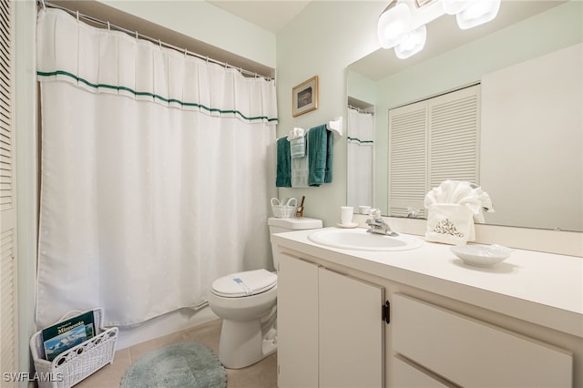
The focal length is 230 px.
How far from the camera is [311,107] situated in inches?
69.3

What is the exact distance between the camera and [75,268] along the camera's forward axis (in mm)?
1323

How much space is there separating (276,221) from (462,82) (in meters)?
1.34

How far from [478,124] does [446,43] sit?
0.44 m

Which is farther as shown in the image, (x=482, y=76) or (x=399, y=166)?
(x=399, y=166)

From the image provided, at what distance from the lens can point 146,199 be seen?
1540 millimetres

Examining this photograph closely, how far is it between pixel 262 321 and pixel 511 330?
1369 millimetres

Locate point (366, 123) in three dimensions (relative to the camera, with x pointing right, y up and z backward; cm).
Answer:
(47, 44, -142)

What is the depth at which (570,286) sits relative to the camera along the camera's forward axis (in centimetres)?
52

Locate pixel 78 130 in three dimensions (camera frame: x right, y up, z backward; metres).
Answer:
(-1.25, 0.37, -1.34)

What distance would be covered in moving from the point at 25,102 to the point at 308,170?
1.51 meters

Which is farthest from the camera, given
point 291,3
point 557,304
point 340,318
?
point 291,3

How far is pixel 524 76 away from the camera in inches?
33.7

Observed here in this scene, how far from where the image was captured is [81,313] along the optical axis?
130 centimetres

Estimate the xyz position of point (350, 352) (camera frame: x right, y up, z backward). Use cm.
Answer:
(20, -54, -77)

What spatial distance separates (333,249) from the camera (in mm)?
842

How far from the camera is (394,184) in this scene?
1268mm

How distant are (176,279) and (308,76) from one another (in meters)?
1.84

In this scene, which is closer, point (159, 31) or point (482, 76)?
point (482, 76)

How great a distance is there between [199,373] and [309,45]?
2328 millimetres

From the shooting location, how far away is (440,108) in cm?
108

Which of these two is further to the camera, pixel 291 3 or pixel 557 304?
pixel 291 3

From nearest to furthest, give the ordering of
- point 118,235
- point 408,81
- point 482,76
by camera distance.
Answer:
point 482,76
point 408,81
point 118,235
